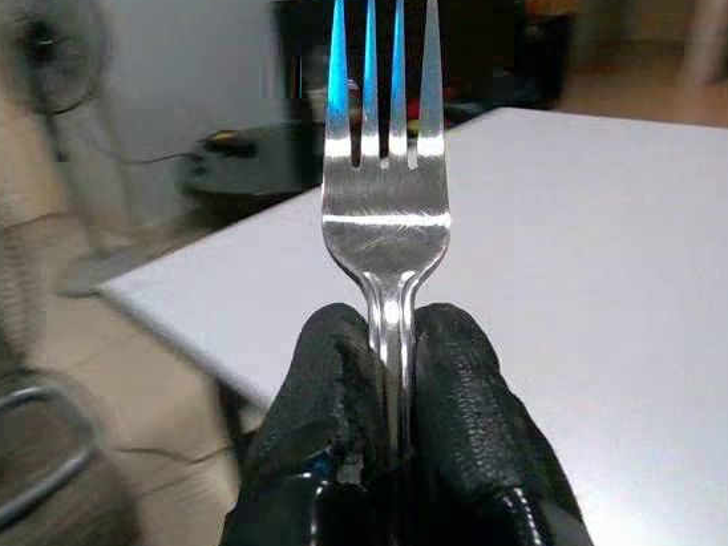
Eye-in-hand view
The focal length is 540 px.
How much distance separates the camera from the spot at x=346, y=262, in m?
~0.109 m

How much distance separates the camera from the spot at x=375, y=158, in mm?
~120 mm

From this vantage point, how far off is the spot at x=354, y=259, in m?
~0.109 m

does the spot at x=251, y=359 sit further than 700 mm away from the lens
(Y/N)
N

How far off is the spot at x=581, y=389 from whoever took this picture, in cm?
~32.8 cm

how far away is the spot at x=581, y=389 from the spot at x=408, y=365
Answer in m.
~0.275 m

